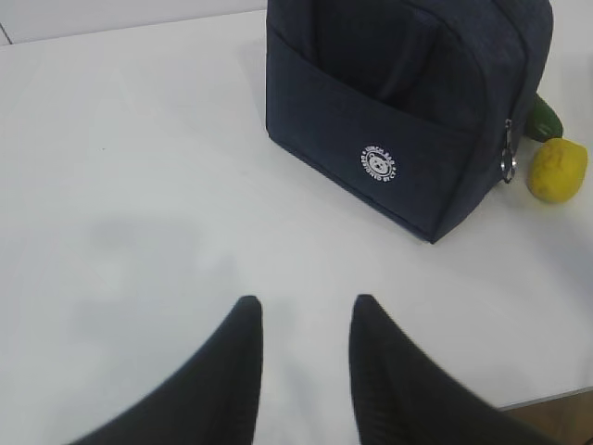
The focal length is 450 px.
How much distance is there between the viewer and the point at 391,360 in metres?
0.08

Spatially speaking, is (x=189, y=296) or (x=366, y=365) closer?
(x=366, y=365)

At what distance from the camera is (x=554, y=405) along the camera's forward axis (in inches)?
13.00

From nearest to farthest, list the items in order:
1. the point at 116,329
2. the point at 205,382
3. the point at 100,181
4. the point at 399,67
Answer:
1. the point at 205,382
2. the point at 399,67
3. the point at 116,329
4. the point at 100,181

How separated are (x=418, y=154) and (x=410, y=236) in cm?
9.5

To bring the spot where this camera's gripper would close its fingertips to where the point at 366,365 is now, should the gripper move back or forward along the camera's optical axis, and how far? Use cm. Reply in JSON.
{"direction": "back", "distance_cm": 2.6}

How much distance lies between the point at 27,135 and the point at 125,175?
135mm

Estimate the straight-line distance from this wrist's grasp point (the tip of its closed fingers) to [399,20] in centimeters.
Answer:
23.9

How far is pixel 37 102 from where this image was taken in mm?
534

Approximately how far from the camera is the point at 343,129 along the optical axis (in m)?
0.38

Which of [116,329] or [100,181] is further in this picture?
[100,181]

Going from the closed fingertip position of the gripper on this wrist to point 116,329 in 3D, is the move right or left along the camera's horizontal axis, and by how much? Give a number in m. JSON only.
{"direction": "left", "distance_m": 0.146}

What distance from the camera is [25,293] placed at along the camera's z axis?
1.274 ft

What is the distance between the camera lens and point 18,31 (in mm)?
591

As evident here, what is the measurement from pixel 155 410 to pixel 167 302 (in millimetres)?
324

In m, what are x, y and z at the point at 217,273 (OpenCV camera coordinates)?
(-0.068, 0.057, 0.394)

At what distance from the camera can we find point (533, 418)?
0.33m

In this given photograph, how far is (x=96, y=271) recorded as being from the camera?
399 mm

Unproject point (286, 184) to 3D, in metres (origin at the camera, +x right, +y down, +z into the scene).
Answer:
(-0.010, -0.023, 0.450)

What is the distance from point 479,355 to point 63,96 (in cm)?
51.3

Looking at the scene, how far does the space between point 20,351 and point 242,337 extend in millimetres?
346

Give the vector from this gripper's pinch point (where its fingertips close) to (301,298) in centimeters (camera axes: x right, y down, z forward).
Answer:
(0.2, 4.4, 25.7)

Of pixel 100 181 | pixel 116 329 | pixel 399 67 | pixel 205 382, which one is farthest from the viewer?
pixel 100 181

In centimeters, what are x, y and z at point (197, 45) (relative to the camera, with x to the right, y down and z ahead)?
(-12.7, -20.8, 59.0)

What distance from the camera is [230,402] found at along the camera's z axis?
0.08 metres

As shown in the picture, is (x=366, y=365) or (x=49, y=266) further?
(x=49, y=266)

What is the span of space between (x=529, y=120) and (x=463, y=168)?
0.564 ft
